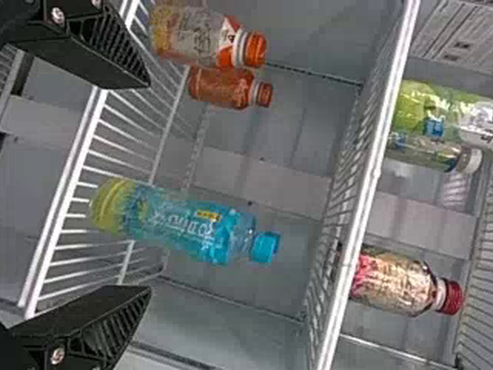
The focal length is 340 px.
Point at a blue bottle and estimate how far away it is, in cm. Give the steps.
Position in the image: (144, 211)
Opposite edges: (93, 200), (276, 250)
Apparent size = √((276 - 93)² + (250 - 200)²) = 190 px
True size ≈ 20.7 cm
Depth = focal length · true size / apparent size = 340 · 20.7 / 190 = 37.0 cm
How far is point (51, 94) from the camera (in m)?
0.737
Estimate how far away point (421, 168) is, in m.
0.661
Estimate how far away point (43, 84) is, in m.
0.741
